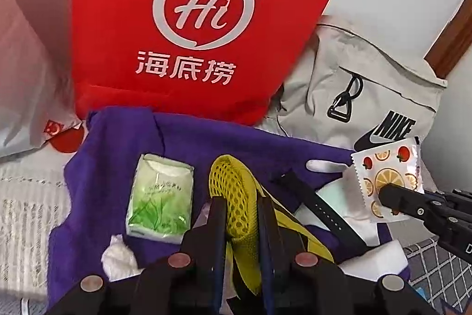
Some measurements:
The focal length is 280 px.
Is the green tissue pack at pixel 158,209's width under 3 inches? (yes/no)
yes
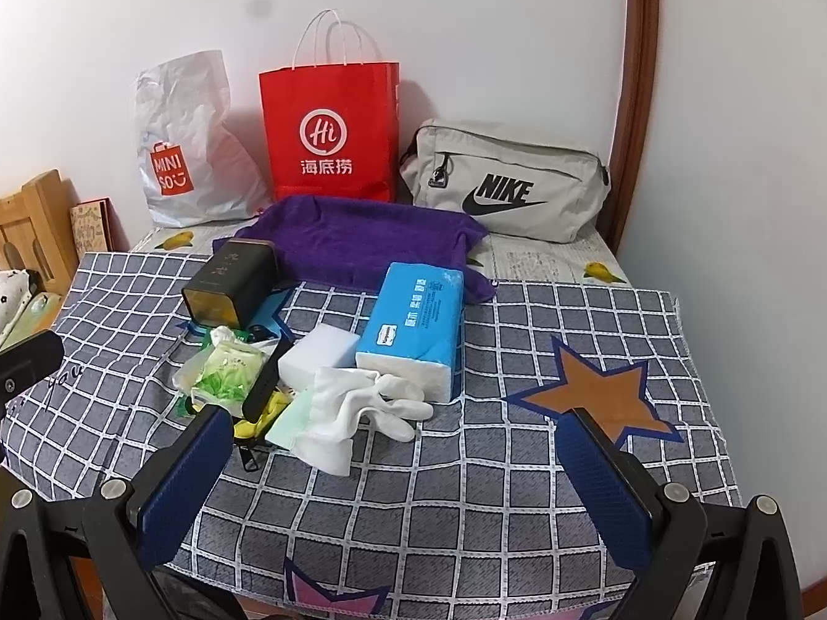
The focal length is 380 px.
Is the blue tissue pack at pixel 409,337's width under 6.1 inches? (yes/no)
yes
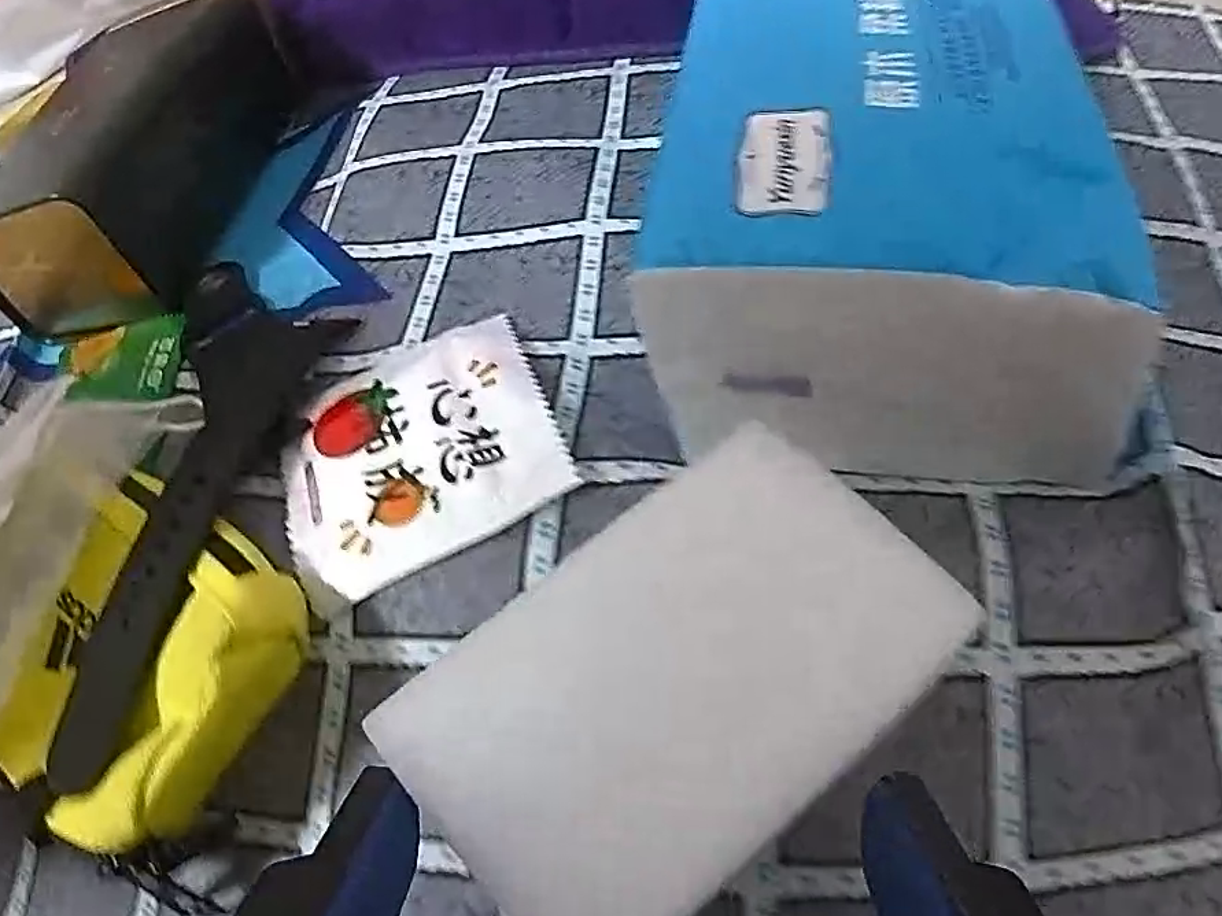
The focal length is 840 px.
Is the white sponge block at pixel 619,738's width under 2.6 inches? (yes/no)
yes
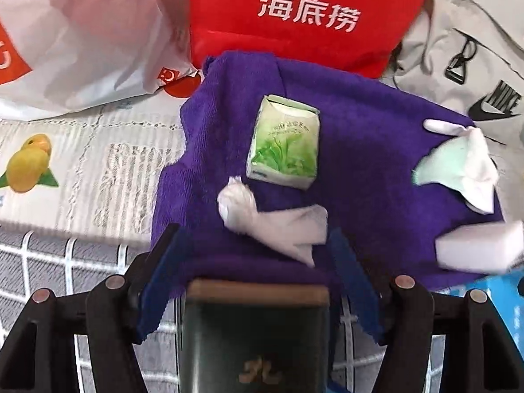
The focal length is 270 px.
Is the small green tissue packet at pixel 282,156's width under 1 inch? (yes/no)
no
